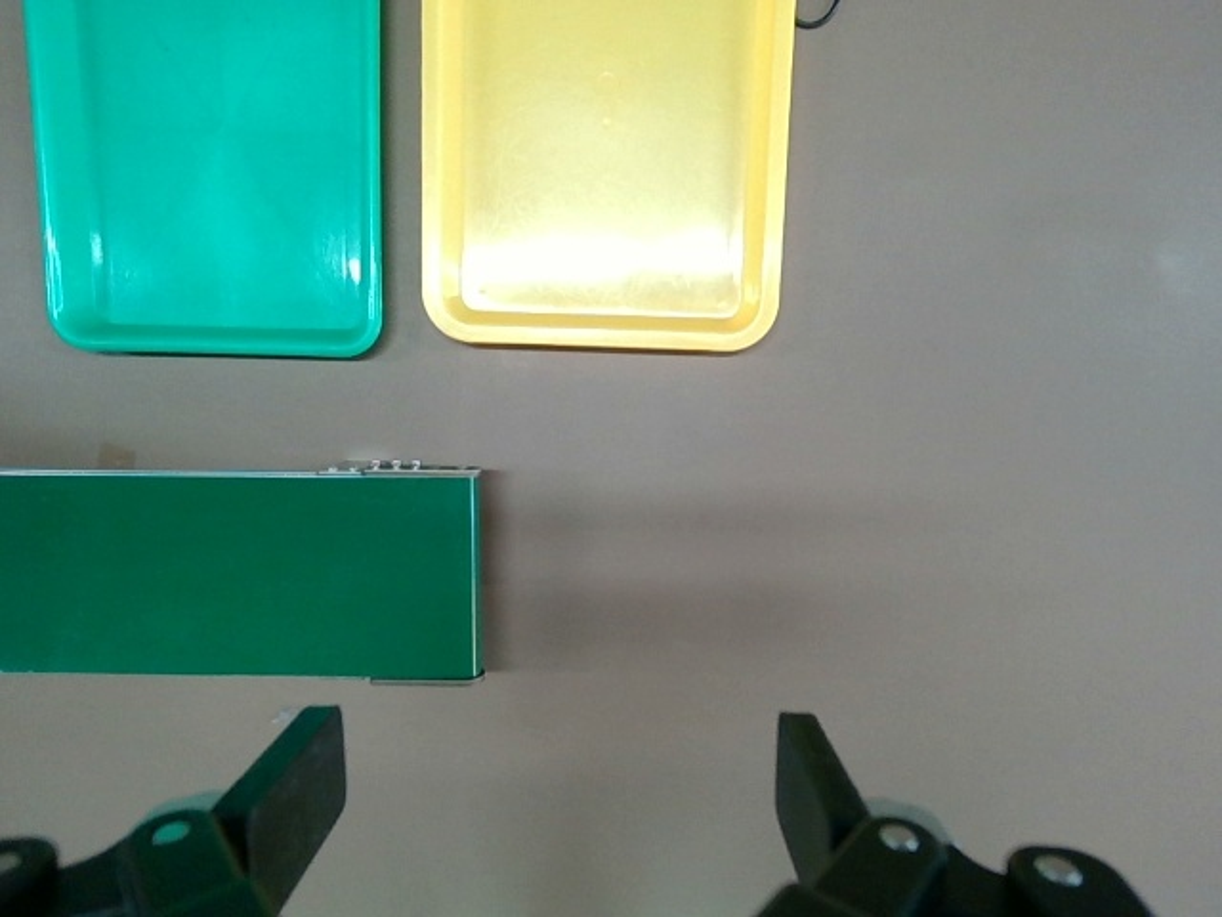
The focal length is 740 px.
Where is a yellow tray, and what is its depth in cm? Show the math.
Location: (608, 138)
Edges: (424, 175), (783, 175)
Size in pixels = 783 - 424 = 359 px
Actual size ~ 26.2 cm
Distance = focal length * actual size / size in pixels = 740 * 26.2 / 359 = 54.0 cm
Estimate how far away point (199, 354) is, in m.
0.579
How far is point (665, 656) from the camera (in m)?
0.610
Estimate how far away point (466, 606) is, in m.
0.538
